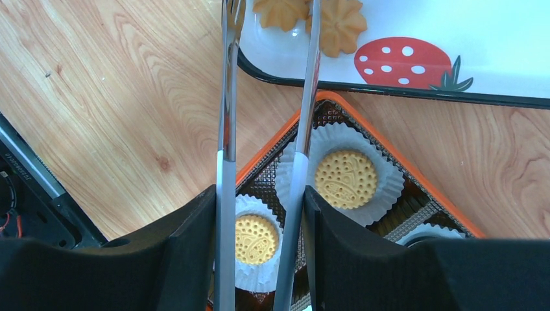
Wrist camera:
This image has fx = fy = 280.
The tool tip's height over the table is 92 mm.
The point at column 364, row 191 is 17 mm above the table.
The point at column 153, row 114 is 0 mm above the table.
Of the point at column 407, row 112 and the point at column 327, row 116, the point at column 407, row 112 is lower.
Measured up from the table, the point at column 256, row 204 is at 16 mm.
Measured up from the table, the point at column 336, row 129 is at 19 mm.
